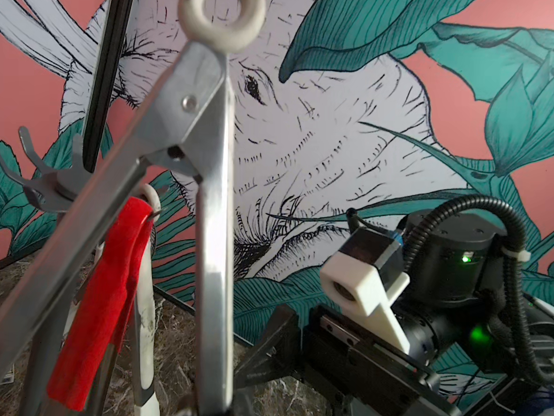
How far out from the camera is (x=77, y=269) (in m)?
0.08

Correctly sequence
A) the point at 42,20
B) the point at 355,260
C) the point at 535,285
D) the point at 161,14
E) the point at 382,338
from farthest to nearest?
the point at 535,285
the point at 161,14
the point at 42,20
the point at 382,338
the point at 355,260

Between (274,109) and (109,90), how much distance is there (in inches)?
14.85

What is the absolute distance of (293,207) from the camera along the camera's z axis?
0.69 meters

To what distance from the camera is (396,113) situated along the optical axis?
0.62 meters

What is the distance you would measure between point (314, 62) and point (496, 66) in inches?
10.80

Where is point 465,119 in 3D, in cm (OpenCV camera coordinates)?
(29.9, -13.5, 61.9)

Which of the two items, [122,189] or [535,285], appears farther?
[535,285]

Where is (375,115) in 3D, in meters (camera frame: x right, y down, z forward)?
(0.165, -0.151, 0.629)

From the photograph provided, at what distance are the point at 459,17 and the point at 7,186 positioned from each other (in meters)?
0.83

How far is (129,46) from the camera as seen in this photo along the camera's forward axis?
0.65 m

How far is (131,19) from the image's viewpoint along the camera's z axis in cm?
63.6

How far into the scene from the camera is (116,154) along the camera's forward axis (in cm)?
8.0

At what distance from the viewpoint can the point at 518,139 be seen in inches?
24.51

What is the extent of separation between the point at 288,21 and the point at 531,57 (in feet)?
1.22

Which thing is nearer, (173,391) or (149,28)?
(173,391)

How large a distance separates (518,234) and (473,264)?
0.107 ft

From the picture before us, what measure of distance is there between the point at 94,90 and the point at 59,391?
26.47 inches

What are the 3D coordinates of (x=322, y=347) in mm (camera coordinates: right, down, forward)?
(37, 115, 287)

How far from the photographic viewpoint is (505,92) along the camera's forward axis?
60.4cm

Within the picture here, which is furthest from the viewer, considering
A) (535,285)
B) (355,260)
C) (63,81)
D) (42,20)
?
(535,285)

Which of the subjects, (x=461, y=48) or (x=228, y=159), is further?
(x=461, y=48)

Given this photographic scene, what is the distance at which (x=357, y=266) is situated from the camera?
0.22m
